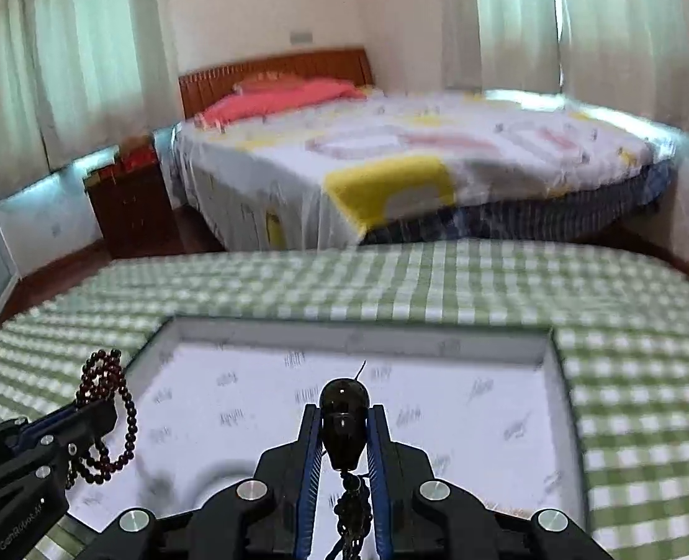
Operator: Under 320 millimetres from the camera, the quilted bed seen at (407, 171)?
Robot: No.
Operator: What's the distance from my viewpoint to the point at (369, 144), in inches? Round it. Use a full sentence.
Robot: In this image, the depth of the point at (369, 144) is roughly 29 inches.
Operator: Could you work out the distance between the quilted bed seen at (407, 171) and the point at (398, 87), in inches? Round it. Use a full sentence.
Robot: The distance of the quilted bed seen at (407, 171) from the point at (398, 87) is about 88 inches.
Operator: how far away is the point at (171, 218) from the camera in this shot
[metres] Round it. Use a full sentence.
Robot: The distance between the lens and the point at (171, 218) is 2.07 metres.
